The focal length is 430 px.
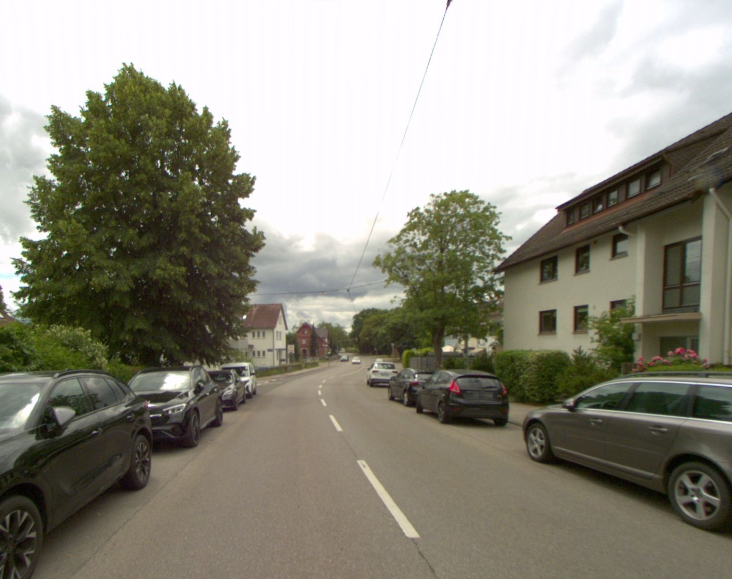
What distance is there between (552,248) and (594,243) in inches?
102

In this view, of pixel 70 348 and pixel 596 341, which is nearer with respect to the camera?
pixel 70 348

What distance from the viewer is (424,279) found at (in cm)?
2767

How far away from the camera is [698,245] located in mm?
16666

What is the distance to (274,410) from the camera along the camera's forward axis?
47.8 ft

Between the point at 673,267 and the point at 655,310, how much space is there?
1.56 m

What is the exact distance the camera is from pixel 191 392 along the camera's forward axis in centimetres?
960

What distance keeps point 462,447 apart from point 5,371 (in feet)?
32.7

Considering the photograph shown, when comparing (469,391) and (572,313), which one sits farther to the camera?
(572,313)

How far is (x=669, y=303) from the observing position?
1748cm

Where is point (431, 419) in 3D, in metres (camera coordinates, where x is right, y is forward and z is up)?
(1.97, 13.97, -4.14)

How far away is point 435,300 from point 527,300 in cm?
515

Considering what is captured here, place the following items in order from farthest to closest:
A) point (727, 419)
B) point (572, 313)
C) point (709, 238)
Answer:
1. point (572, 313)
2. point (709, 238)
3. point (727, 419)

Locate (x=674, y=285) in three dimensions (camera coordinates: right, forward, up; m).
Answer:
(10.42, 17.65, -0.10)

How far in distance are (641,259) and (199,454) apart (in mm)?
16648

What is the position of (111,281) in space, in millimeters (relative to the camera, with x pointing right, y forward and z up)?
(-10224, 16177, 429)

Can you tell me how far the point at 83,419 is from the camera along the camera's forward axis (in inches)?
153

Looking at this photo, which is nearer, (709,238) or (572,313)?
(709,238)

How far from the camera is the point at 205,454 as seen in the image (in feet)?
24.7

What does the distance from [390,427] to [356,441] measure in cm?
238

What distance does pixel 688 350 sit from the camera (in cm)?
1626

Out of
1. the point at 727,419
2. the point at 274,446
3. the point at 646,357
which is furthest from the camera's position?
the point at 646,357

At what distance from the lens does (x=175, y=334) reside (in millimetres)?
19518
